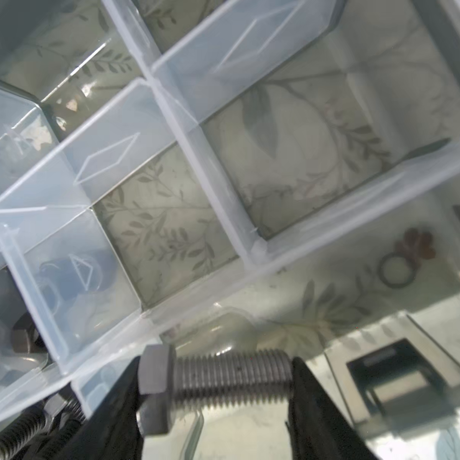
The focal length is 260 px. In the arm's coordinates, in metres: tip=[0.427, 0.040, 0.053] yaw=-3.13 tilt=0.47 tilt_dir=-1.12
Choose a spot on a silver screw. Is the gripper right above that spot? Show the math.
Silver screw: at (214, 382)
Spot straight below the gripper: (216, 371)
Gap right in the picture ≈ 0.003 m
Gap up in the picture ≈ 0.006 m (measured in the arm's xy plane; from this camera angle, the point appears below the landing spot)
Picture right, in the arm's axes = (cos(yaw), sin(yaw)) = (cos(-3.13), sin(-3.13)) = (-1.000, -0.012)
Picture up, in the arm's axes = (-sin(yaw), cos(yaw)) = (0.012, -1.000)
Move = gap right × picture right + gap up × picture up = 0.003 × (-1.000, -0.012) + 0.006 × (0.012, -1.000) = (-0.003, -0.006) m
Target = tip + move = (0.427, 0.040) + (-0.003, -0.006) = (0.424, 0.034) m
Length of the move = √((-0.003)² + (-0.006)²) = 0.007 m
Lined up (within 0.02 m)? 0.007 < 0.02, so yes
